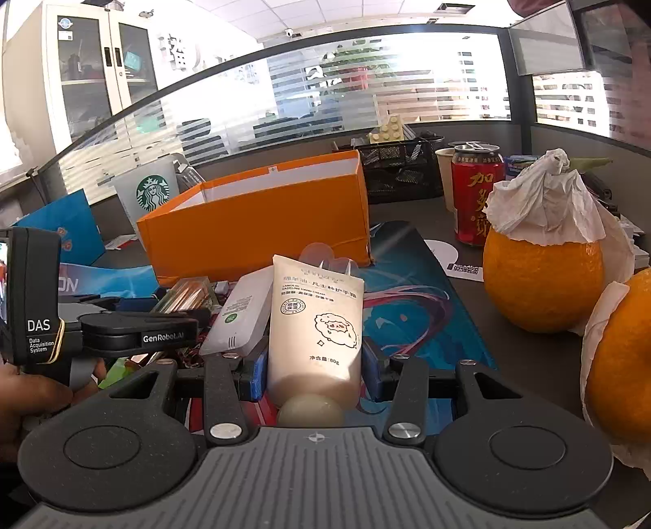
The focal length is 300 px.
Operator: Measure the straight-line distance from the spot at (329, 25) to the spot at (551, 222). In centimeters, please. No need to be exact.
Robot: 511
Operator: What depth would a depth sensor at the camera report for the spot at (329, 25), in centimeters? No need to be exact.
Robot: 359
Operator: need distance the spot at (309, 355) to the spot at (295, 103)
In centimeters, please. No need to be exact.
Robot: 60
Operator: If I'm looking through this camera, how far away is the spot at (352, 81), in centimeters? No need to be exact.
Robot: 53
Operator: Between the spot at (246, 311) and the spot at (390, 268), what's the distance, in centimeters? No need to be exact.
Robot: 16
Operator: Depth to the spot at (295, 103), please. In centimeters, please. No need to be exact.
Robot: 57
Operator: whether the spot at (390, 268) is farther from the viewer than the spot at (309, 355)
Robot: Yep.
